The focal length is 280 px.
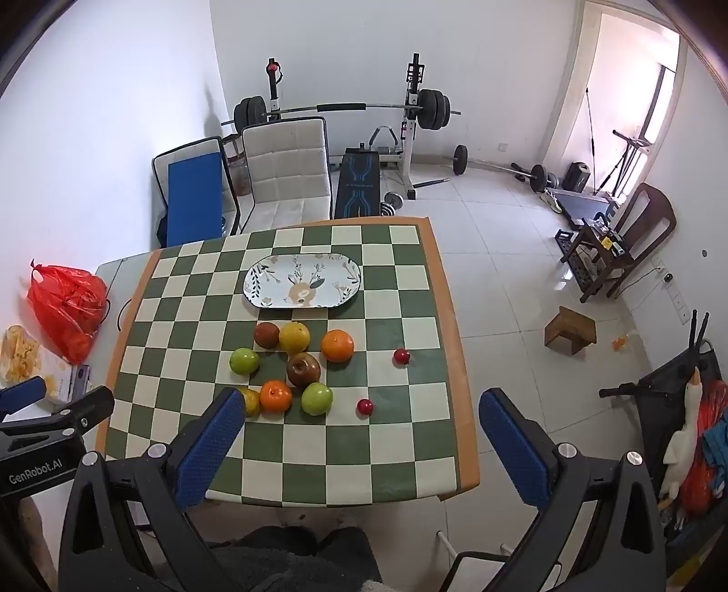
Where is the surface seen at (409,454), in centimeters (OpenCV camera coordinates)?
(8.8, 26.8, 46.5)

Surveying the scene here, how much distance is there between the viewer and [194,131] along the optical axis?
1.360 m

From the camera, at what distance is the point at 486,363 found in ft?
4.391

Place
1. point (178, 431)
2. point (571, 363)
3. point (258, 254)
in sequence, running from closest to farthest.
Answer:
point (178, 431), point (258, 254), point (571, 363)

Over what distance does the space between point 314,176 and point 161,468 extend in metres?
1.397

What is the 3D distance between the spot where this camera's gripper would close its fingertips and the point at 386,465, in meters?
0.410

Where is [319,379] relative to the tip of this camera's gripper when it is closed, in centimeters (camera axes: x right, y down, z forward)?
(-8.5, 10.4, 41.4)

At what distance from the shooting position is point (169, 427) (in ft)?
1.529

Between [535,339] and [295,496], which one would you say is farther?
[535,339]

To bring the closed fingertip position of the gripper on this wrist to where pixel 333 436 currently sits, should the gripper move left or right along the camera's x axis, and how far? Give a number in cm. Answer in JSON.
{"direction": "left", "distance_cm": 5.4}

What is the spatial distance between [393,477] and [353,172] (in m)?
1.971

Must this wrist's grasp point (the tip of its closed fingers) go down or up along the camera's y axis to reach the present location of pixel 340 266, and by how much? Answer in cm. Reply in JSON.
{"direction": "up", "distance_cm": 14.1}

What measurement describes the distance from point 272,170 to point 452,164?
6.346ft

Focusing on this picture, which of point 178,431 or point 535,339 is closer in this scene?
point 178,431

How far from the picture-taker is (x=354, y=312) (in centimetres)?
62.7

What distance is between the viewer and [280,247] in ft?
2.415

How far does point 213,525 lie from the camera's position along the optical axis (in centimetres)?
86.8

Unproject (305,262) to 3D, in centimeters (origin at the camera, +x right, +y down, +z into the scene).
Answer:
(-14.2, -11.7, 68.6)

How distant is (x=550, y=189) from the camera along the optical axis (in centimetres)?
219.4

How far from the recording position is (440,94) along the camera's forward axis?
4.881 feet

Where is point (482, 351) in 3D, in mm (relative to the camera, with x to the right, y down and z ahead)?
(636, 223, 1374)

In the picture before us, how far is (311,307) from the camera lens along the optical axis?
0.608 meters

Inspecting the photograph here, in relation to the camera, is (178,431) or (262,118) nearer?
(178,431)

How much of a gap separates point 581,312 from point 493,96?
1954 millimetres

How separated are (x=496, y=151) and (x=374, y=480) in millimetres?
2946

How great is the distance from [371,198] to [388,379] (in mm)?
1525

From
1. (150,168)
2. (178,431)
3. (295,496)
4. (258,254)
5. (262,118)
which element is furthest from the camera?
(262,118)
